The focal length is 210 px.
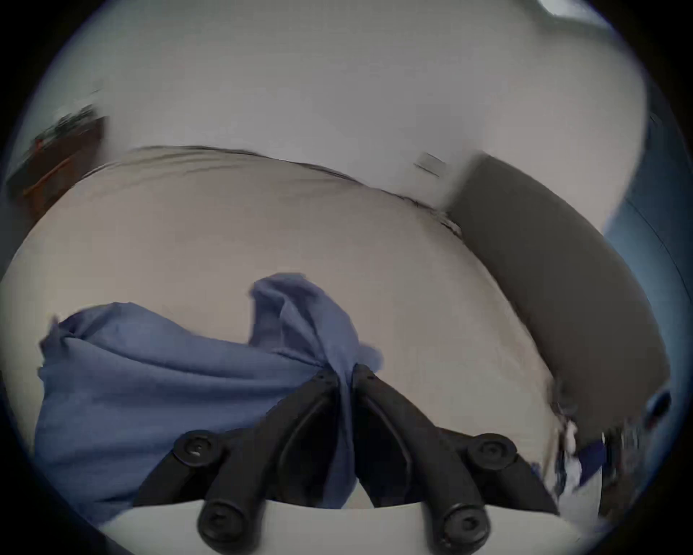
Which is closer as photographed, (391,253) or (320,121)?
(391,253)

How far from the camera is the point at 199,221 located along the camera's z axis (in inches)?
15.87

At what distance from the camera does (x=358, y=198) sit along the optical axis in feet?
2.783

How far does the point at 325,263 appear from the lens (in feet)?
1.512

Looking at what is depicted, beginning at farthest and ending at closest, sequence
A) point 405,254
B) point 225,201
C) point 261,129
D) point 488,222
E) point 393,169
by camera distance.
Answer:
point 393,169
point 488,222
point 261,129
point 405,254
point 225,201

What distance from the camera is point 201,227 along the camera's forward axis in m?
0.391

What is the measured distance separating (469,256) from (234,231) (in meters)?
0.985

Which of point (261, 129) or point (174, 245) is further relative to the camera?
point (261, 129)

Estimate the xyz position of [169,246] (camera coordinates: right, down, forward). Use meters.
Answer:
(-0.367, -0.065, 0.319)

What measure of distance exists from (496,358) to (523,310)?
0.352 m

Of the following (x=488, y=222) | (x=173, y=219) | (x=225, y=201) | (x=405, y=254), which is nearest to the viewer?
(x=173, y=219)

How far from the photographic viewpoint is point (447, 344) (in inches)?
16.51

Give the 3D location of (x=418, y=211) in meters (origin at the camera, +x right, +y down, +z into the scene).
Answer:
(0.400, -0.374, 1.068)

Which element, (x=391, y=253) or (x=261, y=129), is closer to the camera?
(x=391, y=253)

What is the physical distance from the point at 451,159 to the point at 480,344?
1031 mm

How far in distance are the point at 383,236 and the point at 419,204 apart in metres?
0.677

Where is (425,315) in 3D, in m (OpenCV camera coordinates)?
(0.185, 0.088, 0.460)

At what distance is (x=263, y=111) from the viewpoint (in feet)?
2.192

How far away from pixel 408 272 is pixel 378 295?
0.544ft

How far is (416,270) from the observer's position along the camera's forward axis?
589mm

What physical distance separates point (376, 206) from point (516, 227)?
2.131 feet

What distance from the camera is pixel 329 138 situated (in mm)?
825

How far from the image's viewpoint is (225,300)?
0.994 ft
